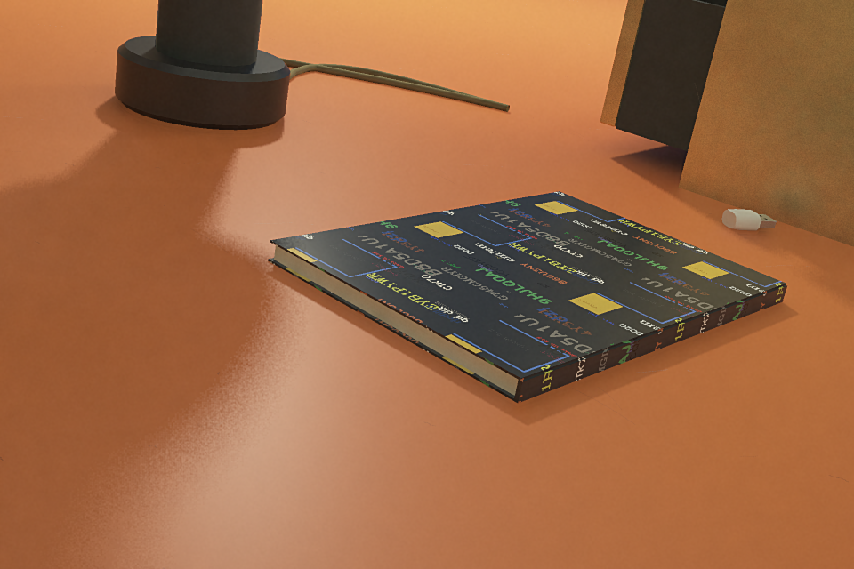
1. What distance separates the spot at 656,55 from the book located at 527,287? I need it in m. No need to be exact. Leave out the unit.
0.33
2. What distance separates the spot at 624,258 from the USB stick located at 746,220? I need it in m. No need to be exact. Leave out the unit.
0.15
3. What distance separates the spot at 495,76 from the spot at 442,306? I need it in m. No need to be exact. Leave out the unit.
0.58
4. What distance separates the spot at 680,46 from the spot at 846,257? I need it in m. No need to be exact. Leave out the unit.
0.19
